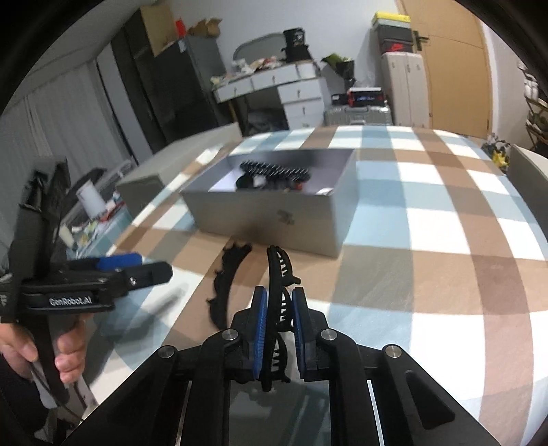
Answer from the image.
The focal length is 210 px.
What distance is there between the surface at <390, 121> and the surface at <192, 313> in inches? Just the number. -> 58.3
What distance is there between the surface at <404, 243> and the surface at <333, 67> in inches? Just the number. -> 73.5
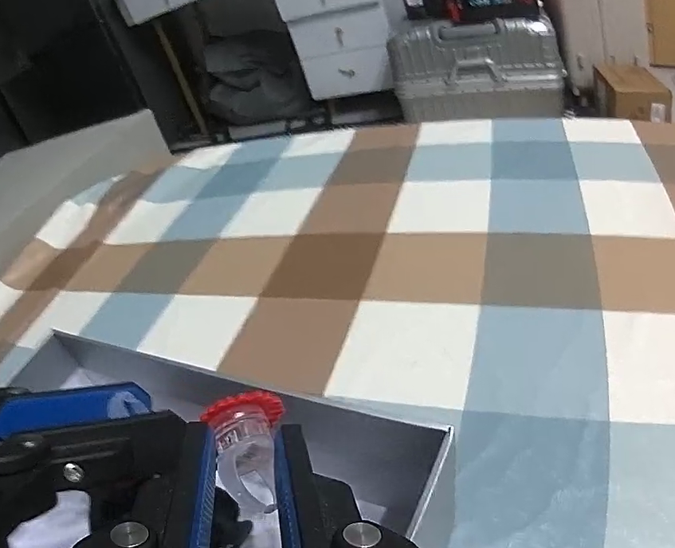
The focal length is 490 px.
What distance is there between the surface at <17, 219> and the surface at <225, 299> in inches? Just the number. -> 11.5
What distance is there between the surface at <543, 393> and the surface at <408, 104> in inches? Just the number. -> 49.0
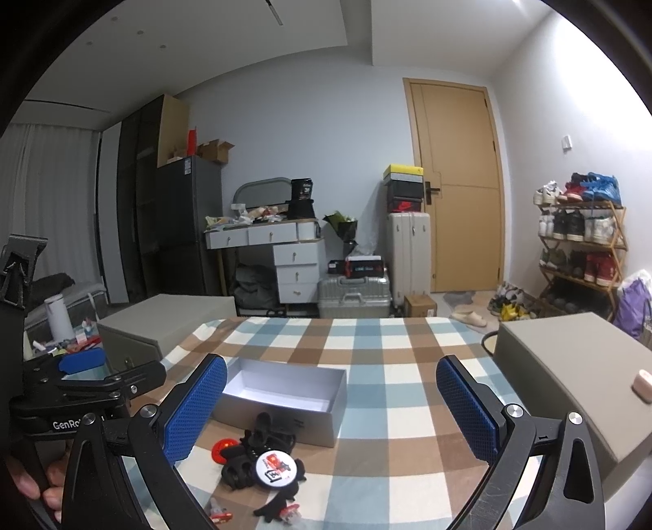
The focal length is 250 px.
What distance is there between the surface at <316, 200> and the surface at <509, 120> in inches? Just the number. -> 81.9
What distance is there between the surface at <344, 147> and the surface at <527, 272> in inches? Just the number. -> 78.5
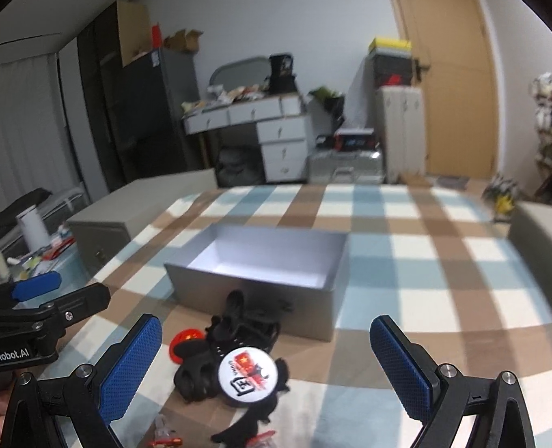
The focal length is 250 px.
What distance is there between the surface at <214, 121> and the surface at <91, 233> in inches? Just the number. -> 57.2
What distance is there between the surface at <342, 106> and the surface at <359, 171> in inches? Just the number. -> 26.4
